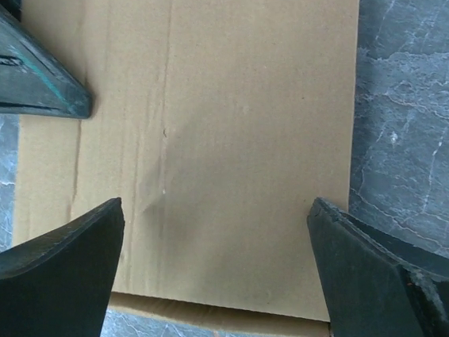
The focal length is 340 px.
How far off is the small cardboard box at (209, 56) from the hand's fingertips (cm)?
About 7.3 centimeters

